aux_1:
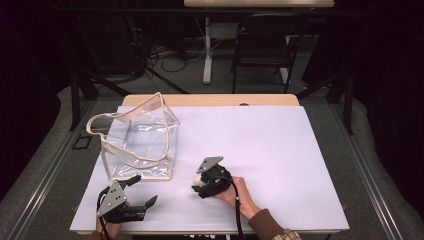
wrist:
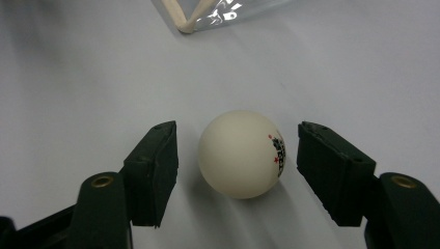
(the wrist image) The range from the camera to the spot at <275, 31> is 167 millimetres.
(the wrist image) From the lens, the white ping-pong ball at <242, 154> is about 86 millimetres away.
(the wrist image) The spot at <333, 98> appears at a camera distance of 143 millimetres.
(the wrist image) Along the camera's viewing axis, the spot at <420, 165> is 125 millimetres out.
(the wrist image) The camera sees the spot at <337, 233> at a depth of 109 millimetres.
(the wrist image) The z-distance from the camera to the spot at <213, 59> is 154 millimetres.
